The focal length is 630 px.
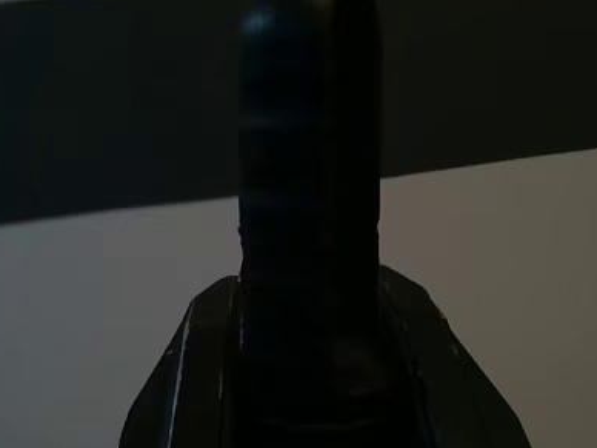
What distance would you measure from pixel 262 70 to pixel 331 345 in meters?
0.03

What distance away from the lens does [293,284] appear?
7.1cm

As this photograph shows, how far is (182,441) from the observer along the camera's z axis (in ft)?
0.22

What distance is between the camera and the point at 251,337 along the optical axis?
0.07 metres

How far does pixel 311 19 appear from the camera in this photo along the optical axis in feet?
0.21

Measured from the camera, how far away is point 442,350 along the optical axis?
79mm

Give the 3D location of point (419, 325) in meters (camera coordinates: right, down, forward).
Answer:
(0.015, 0.013, 0.082)

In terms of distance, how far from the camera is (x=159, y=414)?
0.228 feet

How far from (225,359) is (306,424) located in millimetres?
12

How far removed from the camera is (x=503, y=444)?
0.229 feet

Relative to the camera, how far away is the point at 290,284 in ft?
0.23

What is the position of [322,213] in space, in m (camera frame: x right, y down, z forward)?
(0.002, -0.001, 0.069)

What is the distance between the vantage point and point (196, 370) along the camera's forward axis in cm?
7.4

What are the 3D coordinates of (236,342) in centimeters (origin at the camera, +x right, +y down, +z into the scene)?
(-0.8, 1.5, 8.0)
